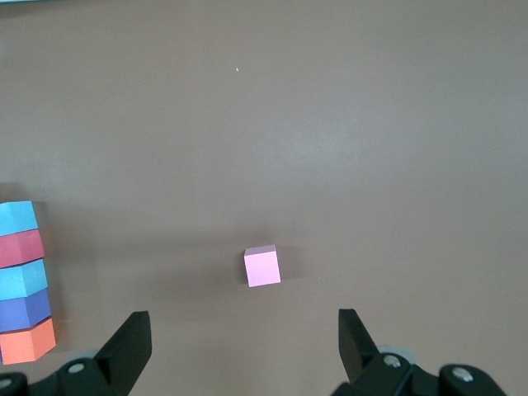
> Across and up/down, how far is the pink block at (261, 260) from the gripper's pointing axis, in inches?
right: 0.2 inches / down: 4.0 inches
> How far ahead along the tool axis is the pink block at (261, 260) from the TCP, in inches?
approximately 16.5 inches
